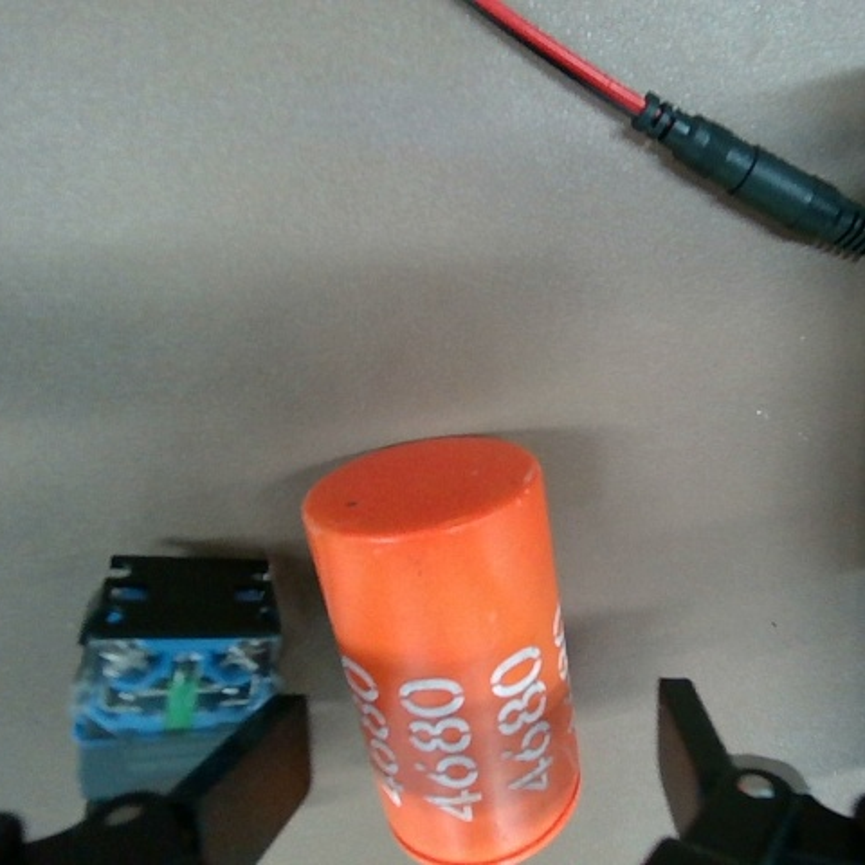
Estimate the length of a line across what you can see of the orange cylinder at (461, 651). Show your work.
Actual size ≈ 4.4 cm
Opposite edges: (342, 668), (564, 638)
Size in the image = √((564 - 342)² + (668 - 638)²) = 224 px
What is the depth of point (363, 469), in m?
0.145
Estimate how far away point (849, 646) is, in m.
0.192
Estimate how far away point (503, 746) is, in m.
0.134
